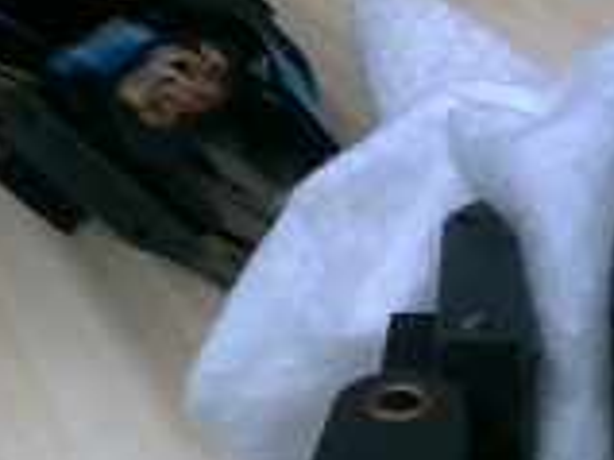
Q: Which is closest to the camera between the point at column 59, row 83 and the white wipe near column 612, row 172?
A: white wipe near column 612, row 172
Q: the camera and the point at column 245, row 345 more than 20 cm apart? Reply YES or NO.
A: NO
